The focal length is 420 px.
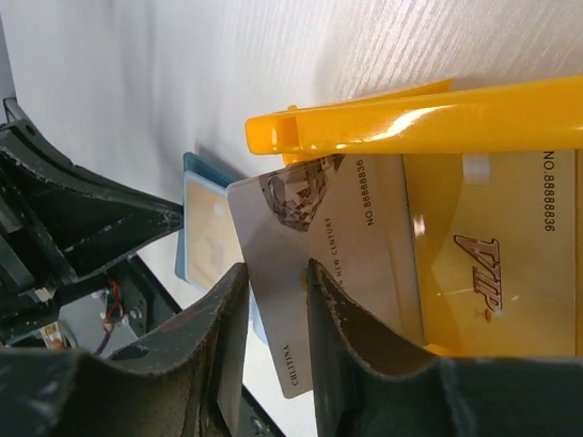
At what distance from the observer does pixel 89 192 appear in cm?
24.3

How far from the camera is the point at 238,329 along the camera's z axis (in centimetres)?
9.6

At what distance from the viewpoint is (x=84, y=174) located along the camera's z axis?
0.840 ft

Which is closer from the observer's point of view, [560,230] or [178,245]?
[560,230]

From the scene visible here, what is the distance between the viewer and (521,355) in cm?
15.3

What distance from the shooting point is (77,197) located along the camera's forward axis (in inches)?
9.56

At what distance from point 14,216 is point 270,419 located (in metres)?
0.239

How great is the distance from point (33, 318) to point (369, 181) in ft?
0.826

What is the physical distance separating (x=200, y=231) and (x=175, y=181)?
0.266 feet

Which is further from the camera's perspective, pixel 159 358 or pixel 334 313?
pixel 334 313

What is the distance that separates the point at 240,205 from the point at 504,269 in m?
0.095

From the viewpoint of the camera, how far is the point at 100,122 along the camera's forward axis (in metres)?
0.374

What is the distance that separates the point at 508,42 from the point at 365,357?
11.1cm

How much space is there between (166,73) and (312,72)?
0.128 meters

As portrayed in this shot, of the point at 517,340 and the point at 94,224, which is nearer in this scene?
the point at 517,340

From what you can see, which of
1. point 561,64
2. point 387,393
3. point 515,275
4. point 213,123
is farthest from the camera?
point 213,123

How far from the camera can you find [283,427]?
32.4cm

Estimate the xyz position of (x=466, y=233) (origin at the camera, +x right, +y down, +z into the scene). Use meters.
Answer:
(0.064, 0.005, 0.152)

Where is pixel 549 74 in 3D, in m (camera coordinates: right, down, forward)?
(0.077, -0.043, 0.124)

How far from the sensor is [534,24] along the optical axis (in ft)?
0.400

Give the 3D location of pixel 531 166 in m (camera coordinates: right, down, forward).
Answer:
(0.074, -0.016, 0.128)

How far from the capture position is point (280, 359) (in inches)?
5.91

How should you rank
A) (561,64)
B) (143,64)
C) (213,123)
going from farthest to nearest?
(143,64), (213,123), (561,64)
